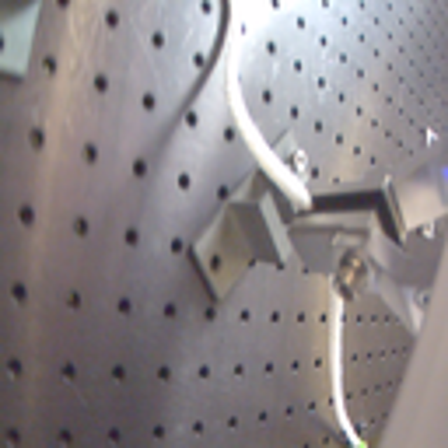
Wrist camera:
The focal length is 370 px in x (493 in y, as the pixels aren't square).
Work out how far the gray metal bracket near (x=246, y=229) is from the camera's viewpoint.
about 20.3 cm
